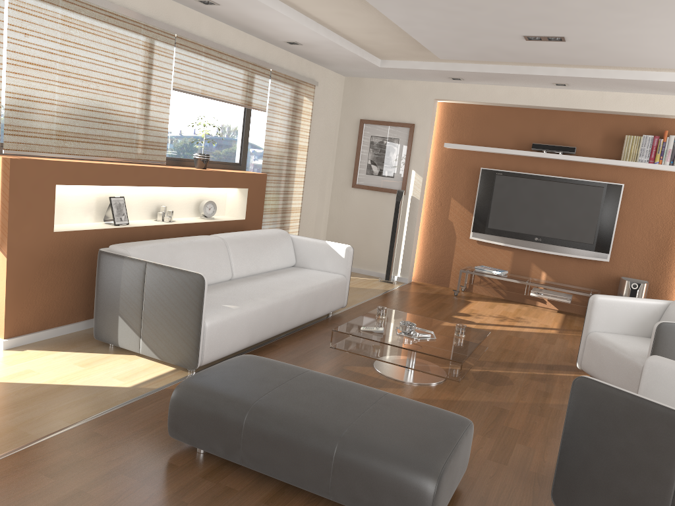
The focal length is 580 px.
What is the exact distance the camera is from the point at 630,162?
249 inches

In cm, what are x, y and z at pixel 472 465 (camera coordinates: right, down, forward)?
(68, 107, 294)

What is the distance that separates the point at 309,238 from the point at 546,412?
8.97ft

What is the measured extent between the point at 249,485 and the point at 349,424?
20.5 inches

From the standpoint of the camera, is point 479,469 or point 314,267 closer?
point 479,469

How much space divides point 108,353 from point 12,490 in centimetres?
159

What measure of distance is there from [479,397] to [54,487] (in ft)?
8.45

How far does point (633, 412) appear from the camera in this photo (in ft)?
7.54

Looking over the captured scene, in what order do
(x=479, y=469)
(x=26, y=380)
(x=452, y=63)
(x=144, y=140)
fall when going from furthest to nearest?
1. (x=452, y=63)
2. (x=144, y=140)
3. (x=26, y=380)
4. (x=479, y=469)

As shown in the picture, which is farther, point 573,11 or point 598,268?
point 598,268

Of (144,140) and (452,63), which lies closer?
(144,140)

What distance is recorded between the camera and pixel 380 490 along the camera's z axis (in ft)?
7.40

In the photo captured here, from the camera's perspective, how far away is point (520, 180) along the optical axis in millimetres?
6928

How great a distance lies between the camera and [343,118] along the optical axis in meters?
7.65

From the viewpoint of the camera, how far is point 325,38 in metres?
5.35

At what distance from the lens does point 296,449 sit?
2405mm

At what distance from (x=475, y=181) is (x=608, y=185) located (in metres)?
1.51

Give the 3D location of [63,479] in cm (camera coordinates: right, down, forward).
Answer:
(-113, 93, 240)

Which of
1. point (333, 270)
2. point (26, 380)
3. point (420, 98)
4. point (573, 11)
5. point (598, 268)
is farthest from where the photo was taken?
point (420, 98)

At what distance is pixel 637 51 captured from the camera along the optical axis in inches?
174

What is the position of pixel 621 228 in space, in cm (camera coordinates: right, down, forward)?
(321, -28, 660)

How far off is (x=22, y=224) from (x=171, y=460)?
1946 mm

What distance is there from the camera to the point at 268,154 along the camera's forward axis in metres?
6.23
